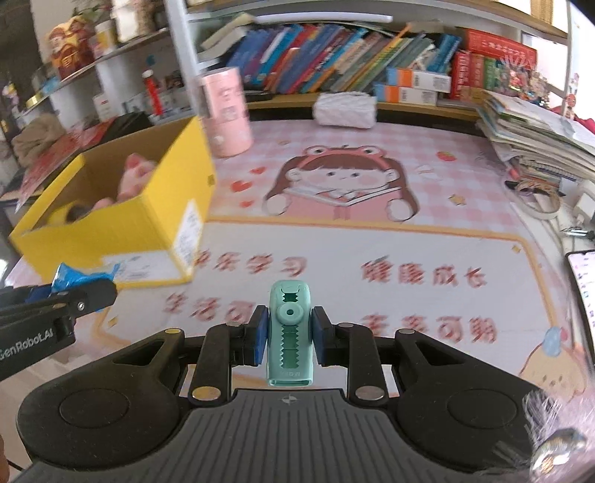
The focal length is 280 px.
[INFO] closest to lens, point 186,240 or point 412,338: point 412,338
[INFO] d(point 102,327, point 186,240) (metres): 0.147
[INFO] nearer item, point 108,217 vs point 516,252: point 108,217
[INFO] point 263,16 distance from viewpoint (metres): 0.464
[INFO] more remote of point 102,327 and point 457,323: point 102,327
